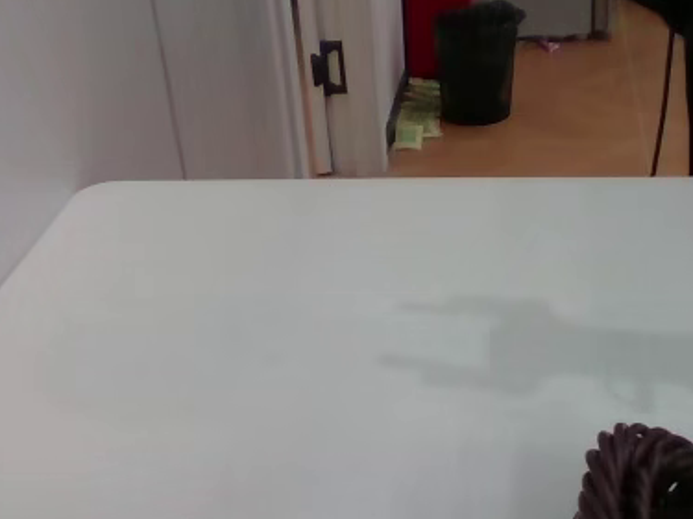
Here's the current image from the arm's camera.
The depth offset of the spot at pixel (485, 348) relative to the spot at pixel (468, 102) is -229.9cm.
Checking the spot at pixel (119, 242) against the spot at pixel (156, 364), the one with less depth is the spot at pixel (156, 364).
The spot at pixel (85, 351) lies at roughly 73.5cm from the camera.
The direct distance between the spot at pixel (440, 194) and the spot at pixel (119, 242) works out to 25.3cm.
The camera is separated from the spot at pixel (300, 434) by 63.6cm.
